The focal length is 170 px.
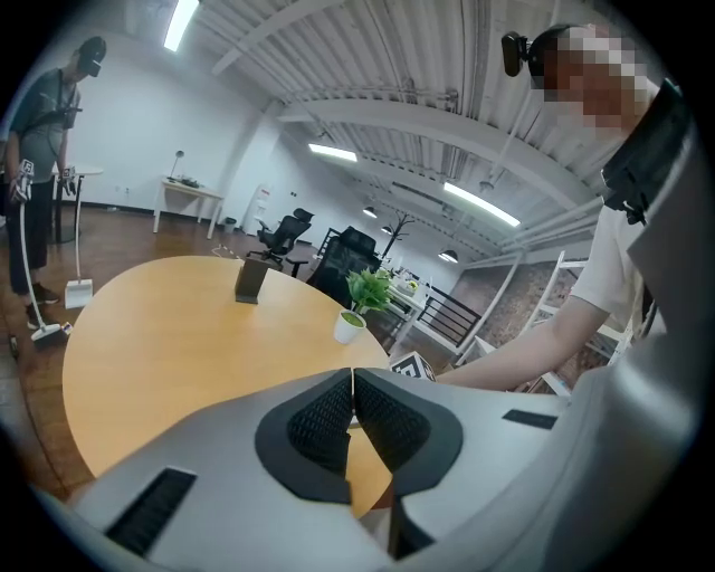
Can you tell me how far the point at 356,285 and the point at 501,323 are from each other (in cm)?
351.6

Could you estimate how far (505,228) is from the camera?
278.9cm

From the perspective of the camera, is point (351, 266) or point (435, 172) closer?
point (351, 266)

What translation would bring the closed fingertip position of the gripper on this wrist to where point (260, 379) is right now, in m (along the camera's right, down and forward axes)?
(-0.225, 0.178, 0.223)

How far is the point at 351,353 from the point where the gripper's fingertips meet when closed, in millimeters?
522

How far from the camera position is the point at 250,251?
262.8 cm

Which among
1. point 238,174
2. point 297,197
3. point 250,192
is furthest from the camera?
point 297,197

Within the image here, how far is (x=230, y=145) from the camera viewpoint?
7.626 feet

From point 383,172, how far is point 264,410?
455.5 cm

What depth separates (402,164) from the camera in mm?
3203

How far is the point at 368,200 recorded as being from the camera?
5023 millimetres

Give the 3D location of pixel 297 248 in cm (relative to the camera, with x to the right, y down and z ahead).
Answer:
(-160.6, -93.4, 466.5)

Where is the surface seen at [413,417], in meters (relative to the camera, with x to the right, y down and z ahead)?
(0.027, 0.062, 0.062)

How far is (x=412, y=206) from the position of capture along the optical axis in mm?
4654

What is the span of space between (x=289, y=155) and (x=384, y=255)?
368.6 cm

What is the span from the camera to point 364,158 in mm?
3677

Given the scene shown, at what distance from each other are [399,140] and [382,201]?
2.41m

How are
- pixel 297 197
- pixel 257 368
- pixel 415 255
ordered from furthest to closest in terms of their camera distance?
pixel 415 255
pixel 297 197
pixel 257 368

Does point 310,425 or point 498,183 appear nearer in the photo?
point 310,425

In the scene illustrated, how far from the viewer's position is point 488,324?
2.90 metres

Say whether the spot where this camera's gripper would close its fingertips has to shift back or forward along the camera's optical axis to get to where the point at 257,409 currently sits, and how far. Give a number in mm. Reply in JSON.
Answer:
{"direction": "back", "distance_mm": 47}

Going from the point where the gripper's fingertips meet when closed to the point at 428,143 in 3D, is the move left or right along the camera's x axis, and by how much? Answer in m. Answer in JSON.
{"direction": "right", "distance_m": 1.213}

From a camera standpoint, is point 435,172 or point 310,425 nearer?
point 310,425

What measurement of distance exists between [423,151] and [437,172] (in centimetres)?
61.1

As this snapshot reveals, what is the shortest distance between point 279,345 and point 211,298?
0.28 m

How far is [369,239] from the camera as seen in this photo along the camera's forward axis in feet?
4.89

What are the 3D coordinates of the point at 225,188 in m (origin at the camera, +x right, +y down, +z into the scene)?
(-2.675, -1.936, 2.741)
